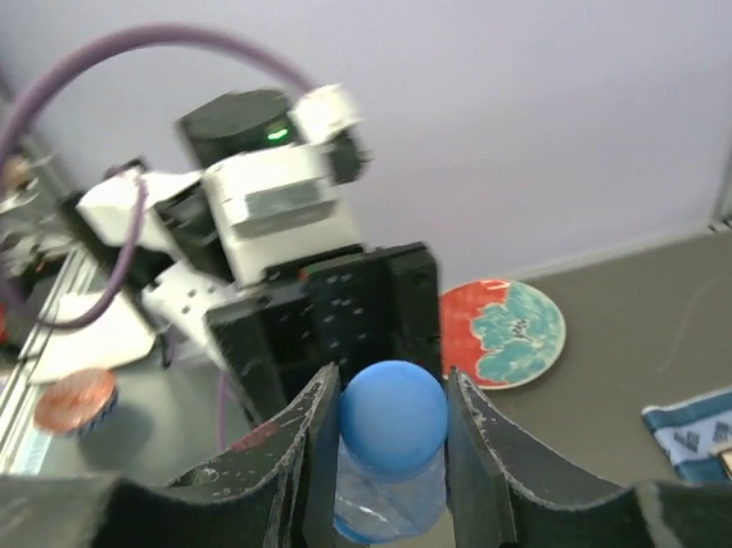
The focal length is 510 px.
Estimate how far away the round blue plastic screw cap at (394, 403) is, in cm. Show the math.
Actual size ≈ 3.3 cm
Opposite edges: (394, 361), (394, 479)
Size in pixels = 479 − 361 = 118 px
Distance = focal length × actual size / size in pixels = 510 × 3.3 / 118 = 14.3 cm
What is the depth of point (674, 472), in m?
0.59
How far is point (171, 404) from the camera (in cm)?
78.8
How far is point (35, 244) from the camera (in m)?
1.17
